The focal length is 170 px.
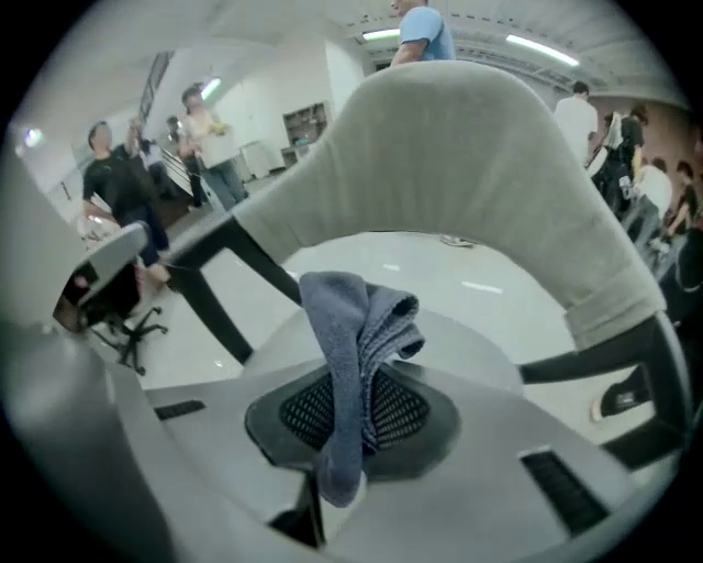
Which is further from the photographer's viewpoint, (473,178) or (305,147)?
(305,147)

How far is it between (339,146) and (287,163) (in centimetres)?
325.3

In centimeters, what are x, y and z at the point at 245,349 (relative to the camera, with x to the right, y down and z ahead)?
(-18.8, 12.5, 23.9)

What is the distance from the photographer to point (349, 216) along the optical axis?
271 mm

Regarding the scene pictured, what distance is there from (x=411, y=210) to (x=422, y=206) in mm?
19

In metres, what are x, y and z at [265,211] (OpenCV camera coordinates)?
(-0.128, -0.092, 0.208)

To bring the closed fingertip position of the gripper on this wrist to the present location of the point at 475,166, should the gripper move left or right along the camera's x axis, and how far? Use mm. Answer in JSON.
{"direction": "right", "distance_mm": 165}

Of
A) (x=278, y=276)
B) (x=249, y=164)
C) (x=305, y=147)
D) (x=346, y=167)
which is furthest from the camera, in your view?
(x=249, y=164)

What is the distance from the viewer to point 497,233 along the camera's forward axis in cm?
18.7

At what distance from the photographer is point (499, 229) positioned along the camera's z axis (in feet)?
0.595

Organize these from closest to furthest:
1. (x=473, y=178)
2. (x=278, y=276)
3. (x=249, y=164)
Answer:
(x=473, y=178) < (x=278, y=276) < (x=249, y=164)

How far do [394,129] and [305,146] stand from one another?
298.9cm

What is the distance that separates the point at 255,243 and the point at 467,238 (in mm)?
324

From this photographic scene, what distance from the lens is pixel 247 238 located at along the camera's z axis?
210 millimetres

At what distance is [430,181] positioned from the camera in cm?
21.2

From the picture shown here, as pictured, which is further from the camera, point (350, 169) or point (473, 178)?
point (350, 169)

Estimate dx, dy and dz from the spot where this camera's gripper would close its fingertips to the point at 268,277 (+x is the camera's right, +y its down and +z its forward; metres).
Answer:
(-0.141, -0.051, 0.156)

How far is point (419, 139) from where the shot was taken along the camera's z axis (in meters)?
0.182

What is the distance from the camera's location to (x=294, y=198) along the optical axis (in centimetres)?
22.7

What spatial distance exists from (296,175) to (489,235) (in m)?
0.296

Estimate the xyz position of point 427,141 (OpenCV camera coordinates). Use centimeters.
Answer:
(10.0, -18.6, 17.9)

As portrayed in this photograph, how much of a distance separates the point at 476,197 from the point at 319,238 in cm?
25.5

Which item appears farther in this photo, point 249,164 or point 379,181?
point 249,164

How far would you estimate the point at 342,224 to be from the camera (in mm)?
280

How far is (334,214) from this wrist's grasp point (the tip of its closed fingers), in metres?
0.225

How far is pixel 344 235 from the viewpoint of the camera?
11.60 inches
